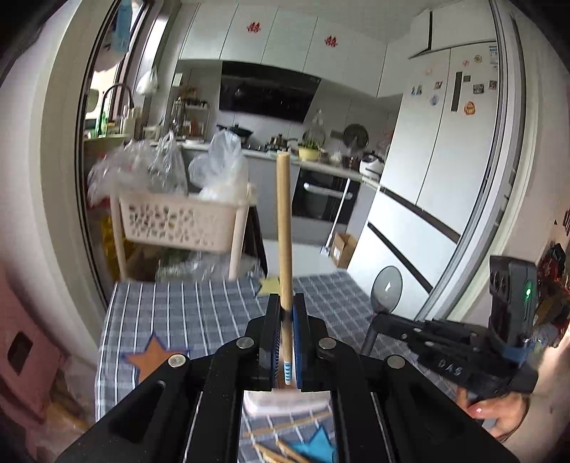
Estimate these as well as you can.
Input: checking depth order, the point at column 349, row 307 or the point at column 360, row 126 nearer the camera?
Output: point at column 349, row 307
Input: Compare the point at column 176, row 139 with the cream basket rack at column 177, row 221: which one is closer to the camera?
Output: cream basket rack at column 177, row 221
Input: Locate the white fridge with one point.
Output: column 445, row 160
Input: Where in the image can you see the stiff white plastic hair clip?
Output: stiff white plastic hair clip not visible
